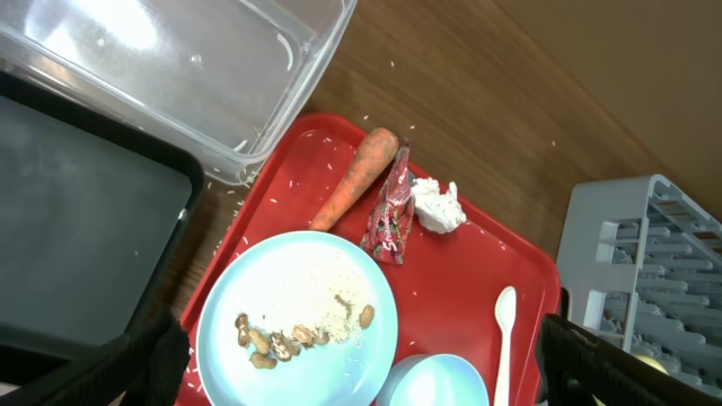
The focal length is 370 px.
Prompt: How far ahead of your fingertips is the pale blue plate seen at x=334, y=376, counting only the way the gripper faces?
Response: The approach depth from the fingertips to the pale blue plate seen at x=334, y=376 is about 170 millimetres.

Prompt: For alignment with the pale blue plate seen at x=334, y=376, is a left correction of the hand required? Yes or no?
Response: yes

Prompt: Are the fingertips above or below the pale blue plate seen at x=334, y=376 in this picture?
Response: In the picture, the fingertips are above the pale blue plate seen at x=334, y=376.

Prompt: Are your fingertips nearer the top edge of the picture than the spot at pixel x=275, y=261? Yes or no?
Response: No.

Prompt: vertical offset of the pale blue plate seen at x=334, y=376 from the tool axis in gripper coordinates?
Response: The gripper's vertical error to the pale blue plate seen at x=334, y=376, expressed in its own frame, is 229 millimetres down.

